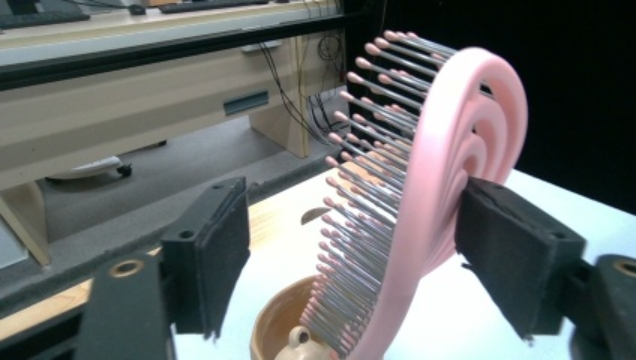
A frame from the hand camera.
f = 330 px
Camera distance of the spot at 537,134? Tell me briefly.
Approximately 1.063 meters.
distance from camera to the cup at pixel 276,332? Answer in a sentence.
I'd estimate 0.199 meters.
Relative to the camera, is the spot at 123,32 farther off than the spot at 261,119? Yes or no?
no
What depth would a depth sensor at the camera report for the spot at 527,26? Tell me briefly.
Estimated at 0.969 meters.
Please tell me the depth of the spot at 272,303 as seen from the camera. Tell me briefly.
About 0.197 meters from the camera.
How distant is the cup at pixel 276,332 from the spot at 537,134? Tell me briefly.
Best guess: 1.171 meters.
